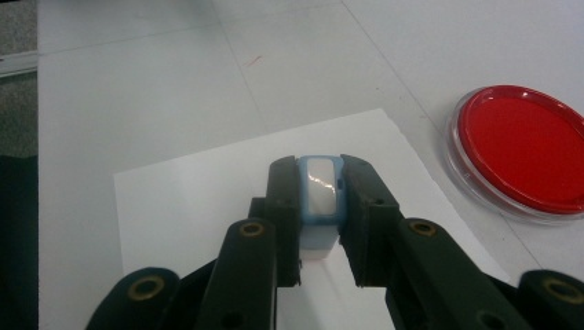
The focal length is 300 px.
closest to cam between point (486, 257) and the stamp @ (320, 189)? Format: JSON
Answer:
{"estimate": "stamp @ (320, 189)"}
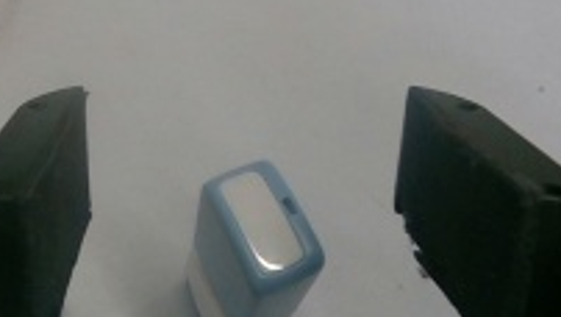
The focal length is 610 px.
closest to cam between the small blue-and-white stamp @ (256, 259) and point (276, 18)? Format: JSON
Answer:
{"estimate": "small blue-and-white stamp @ (256, 259)"}
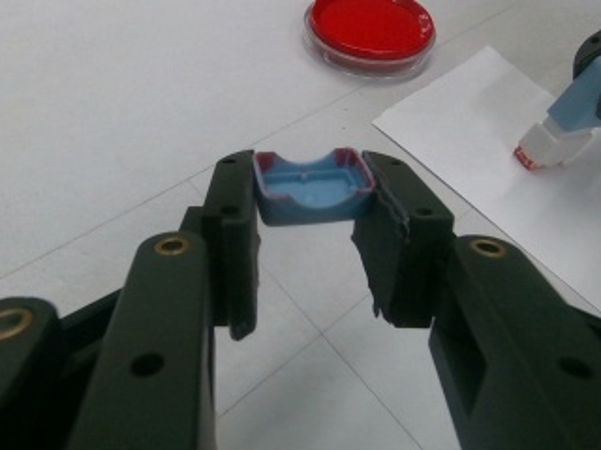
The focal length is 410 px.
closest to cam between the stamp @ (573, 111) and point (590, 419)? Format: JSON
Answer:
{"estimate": "point (590, 419)"}
